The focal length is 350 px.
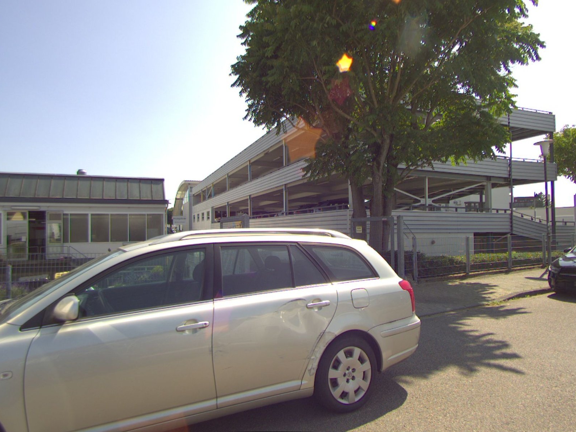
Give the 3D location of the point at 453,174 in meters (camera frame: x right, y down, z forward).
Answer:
(9.13, -2.21, 19.98)

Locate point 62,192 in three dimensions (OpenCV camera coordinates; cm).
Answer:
(-1552, -157, 2381)

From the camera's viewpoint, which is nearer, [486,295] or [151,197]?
[486,295]

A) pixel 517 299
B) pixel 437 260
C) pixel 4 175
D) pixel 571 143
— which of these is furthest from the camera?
pixel 571 143

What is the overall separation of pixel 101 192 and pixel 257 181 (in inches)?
460

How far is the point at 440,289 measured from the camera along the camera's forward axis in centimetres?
835

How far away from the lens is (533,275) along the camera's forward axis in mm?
10323

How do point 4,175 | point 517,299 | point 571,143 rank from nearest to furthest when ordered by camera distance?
point 517,299 < point 4,175 < point 571,143

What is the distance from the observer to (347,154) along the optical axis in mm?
11403

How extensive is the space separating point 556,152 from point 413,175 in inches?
476

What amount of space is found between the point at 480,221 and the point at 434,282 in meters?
13.5

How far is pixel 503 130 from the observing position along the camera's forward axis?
10564 mm

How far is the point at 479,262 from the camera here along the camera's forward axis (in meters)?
12.6

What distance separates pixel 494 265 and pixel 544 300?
4683mm

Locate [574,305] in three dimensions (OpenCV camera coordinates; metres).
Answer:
(5.40, 1.63, 6.89)

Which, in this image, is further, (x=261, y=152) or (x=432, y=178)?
(x=261, y=152)

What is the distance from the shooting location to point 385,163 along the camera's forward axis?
11.6 meters

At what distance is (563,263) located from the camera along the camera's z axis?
27.3 feet

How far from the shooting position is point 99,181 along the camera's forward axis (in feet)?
84.2

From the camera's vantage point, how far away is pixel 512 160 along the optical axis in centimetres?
2181

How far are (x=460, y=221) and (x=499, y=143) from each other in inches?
378

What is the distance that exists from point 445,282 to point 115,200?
2317 centimetres
